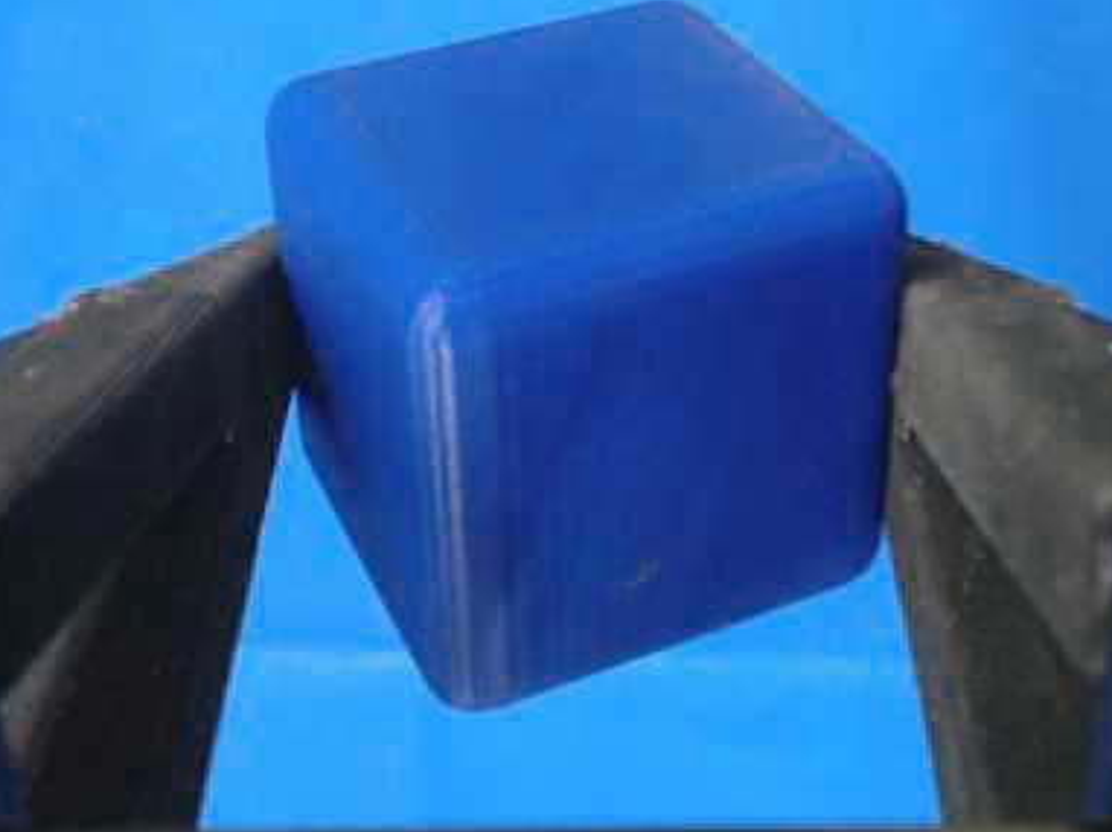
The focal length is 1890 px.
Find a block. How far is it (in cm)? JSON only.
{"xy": [595, 263], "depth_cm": 12.7}
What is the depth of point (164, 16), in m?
0.426
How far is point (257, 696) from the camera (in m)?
0.379
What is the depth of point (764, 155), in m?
0.137
